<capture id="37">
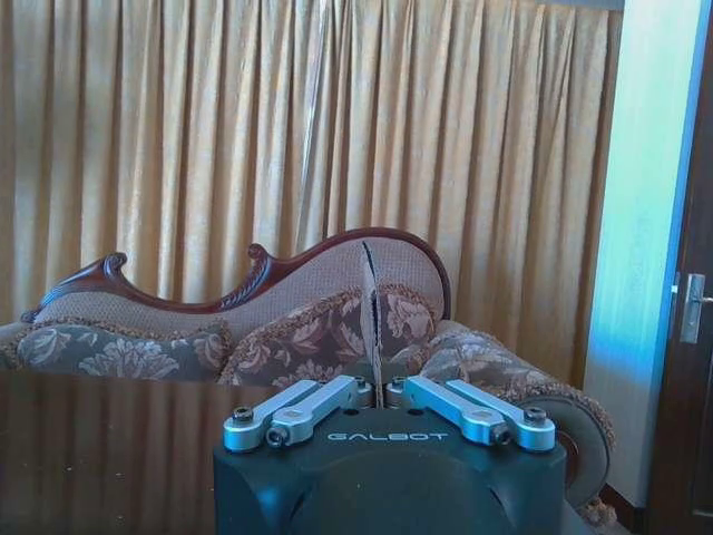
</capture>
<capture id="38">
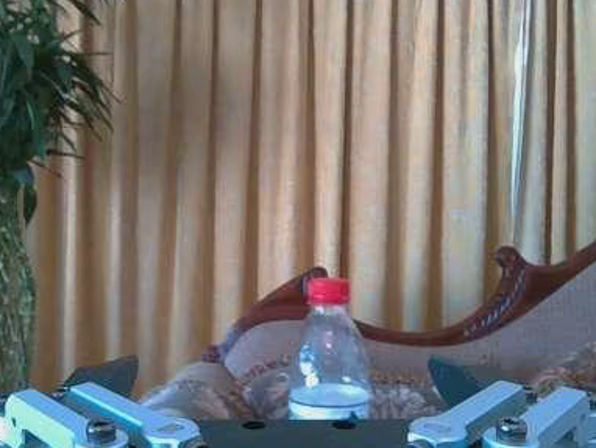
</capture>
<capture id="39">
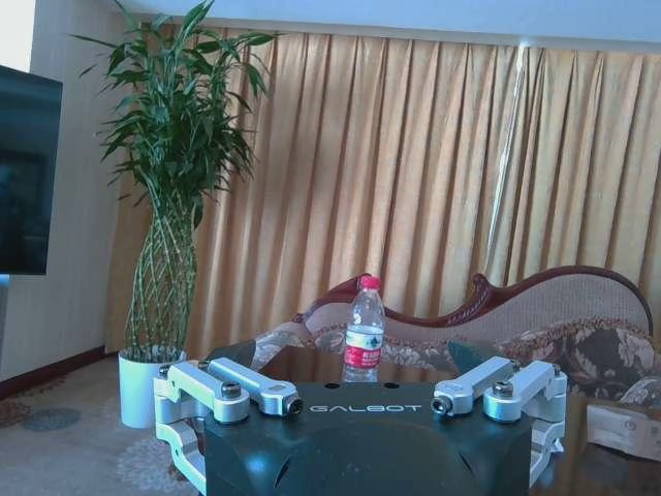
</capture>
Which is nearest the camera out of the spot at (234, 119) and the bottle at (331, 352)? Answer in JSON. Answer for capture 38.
{"result": "bottle at (331, 352)"}
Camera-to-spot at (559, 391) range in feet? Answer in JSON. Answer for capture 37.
{"result_ft": 3.2}
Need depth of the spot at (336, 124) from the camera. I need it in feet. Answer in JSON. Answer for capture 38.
{"result_ft": 7.9}
